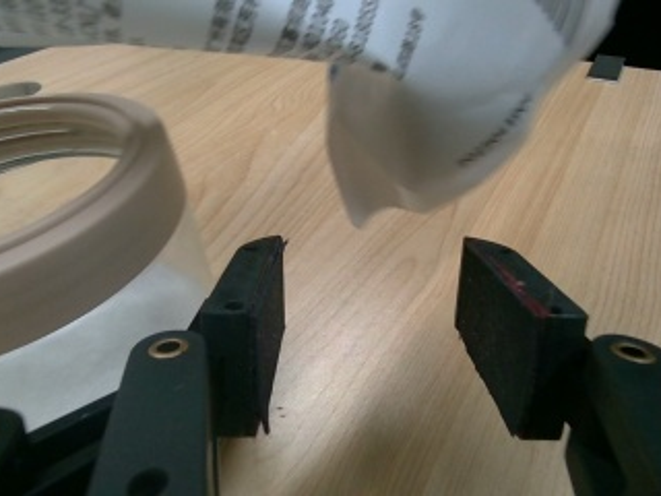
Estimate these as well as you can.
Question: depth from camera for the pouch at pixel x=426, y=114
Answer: 8.7 cm.

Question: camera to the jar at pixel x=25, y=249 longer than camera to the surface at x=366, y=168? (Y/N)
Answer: N.

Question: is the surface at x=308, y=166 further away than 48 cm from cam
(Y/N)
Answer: N.

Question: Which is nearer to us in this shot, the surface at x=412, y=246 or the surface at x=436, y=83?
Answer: The surface at x=436, y=83.

